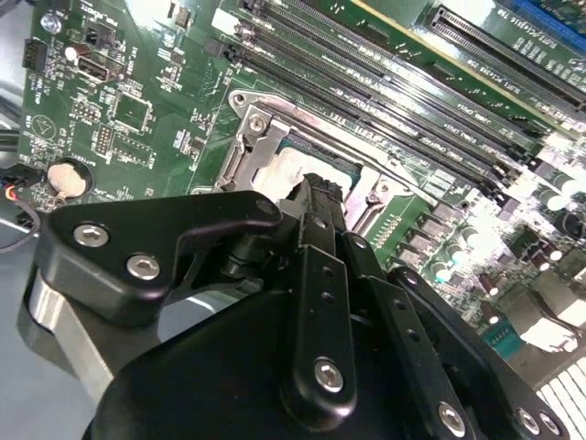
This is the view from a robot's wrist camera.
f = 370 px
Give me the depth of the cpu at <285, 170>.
17.7 cm.

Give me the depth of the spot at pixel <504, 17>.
14.7 cm.

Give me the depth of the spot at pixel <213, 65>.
16.3 cm.

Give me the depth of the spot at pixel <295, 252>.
10.2 cm.

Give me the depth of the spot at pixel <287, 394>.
6.1 cm.

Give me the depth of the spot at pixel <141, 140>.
18.3 cm.

